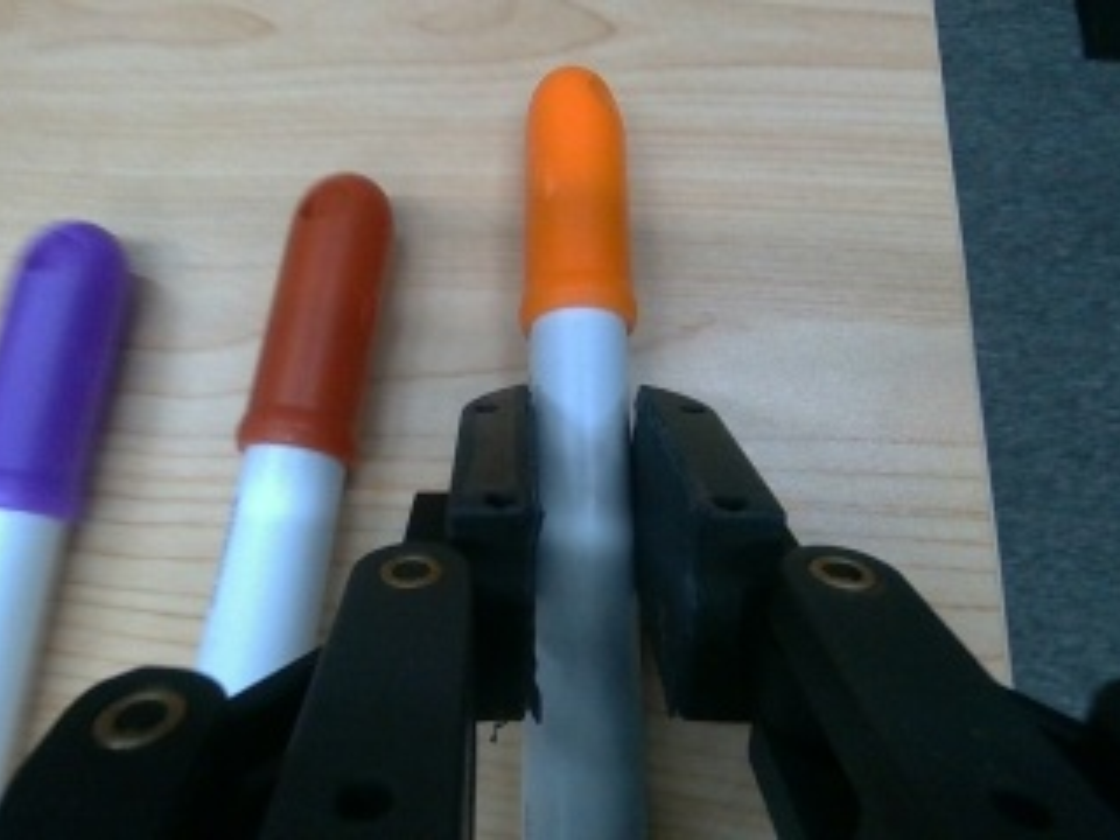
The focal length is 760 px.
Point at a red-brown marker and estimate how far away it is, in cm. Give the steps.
Position in the image: (316, 316)
Edges: (239, 424), (356, 444)
Apparent size = √((356 − 239)² + (444 − 424)²) = 119 px
Real size ≈ 1.7 cm
Depth = focal length × real size ÷ apparent size = 760 × 1.7 ÷ 119 = 10.9 cm
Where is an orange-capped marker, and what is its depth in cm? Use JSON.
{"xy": [575, 194], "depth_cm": 10.2}
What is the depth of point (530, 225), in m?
0.11
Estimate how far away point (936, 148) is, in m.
0.14
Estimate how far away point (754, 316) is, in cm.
12.5
